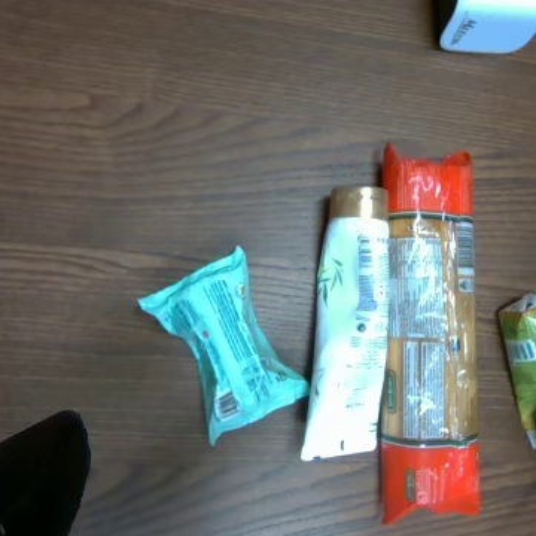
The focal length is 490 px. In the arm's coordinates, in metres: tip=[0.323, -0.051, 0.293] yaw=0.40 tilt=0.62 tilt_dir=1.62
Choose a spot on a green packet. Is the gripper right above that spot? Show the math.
Green packet: at (201, 307)
Going straight down, the gripper lands at: (245, 357)
Error right in the picture ≈ -0.033 m
Error up in the picture ≈ 0.037 m
Picture right, in the arm's axes = (cos(yaw), sin(yaw)) = (cos(0.40), sin(0.40)) = (0.921, 0.389)
Picture up, in the arm's axes = (-sin(yaw), cos(yaw)) = (-0.389, 0.921)
Move = error right × picture right + error up × picture up = -0.033 × (0.921, 0.389) + 0.037 × (-0.389, 0.921) = (-0.045, 0.021) m
Target = tip + move = (0.323, -0.051) + (-0.045, 0.021) = (0.278, -0.030) m
Distance to move = √((-0.045)² + 0.021²) = 0.050 m
Lined up (within 0.02 m)? 0.050 ≥ 0.02, so no
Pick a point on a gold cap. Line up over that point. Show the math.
Gold cap: at (356, 201)
Going straight down, the gripper lands at: (245, 357)
Error right in the picture ≈ 0.080 m
Error up in the picture ≈ 0.120 m
Picture right, in the arm's axes = (cos(yaw), sin(yaw)) = (cos(0.40), sin(0.40)) = (0.921, 0.389)
Picture up, in the arm's axes = (-sin(yaw), cos(yaw)) = (-0.389, 0.921)
Move = error right × picture right + error up × picture up = 0.080 × (0.921, 0.389) + 0.120 × (-0.389, 0.921) = (0.027, 0.142) m
Target = tip + move = (0.323, -0.051) + (0.027, 0.142) = (0.350, 0.091) m
Distance to move = √(0.027² + 0.142²) = 0.145 m
Lined up already (within 0.02 m)? 0.145 ≥ 0.02, so no
